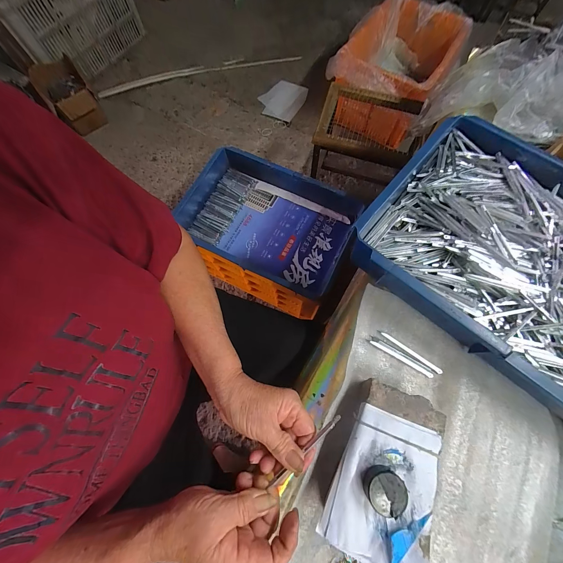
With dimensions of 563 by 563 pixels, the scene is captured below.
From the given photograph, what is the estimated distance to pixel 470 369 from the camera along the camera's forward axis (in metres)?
0.34

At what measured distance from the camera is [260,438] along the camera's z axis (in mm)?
254

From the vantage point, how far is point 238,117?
44.13 inches

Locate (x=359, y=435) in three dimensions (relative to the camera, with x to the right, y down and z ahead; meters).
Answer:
(0.086, 0.171, 0.295)

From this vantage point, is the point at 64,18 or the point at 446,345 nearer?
the point at 446,345

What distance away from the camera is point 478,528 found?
29.0cm

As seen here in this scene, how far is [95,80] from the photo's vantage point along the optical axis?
1.11 metres

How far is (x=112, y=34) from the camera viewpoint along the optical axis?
1.02m

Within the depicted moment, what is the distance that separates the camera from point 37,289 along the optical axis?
0.16 meters

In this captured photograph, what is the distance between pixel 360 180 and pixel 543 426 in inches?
35.54

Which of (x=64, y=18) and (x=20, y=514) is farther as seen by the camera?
(x=64, y=18)

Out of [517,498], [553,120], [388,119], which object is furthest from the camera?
[388,119]

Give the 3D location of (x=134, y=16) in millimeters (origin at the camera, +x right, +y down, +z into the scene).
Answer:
(-578, -1041, 1043)

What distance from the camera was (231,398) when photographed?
0.863ft

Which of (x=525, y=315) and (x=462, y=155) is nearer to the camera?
(x=525, y=315)

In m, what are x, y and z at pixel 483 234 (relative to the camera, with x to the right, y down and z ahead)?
(0.269, -0.062, 0.353)

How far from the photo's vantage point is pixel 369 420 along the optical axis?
29.8 centimetres

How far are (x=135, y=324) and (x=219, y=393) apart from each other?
0.11 meters

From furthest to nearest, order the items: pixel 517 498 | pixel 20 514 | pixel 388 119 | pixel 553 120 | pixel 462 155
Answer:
1. pixel 388 119
2. pixel 553 120
3. pixel 462 155
4. pixel 517 498
5. pixel 20 514

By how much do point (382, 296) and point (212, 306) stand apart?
0.772ft

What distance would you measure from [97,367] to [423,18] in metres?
1.37

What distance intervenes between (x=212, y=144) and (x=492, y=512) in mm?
1263

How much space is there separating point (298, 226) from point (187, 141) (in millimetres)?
719
